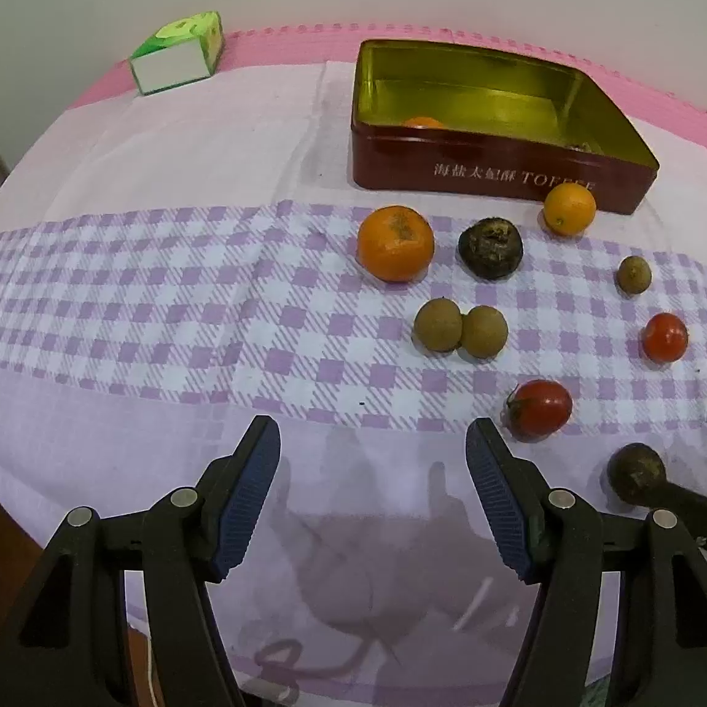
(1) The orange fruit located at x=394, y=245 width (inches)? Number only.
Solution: 1.6
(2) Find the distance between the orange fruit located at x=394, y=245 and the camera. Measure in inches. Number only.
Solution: 7.4
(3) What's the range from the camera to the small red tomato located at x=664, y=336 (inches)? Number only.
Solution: 6.8
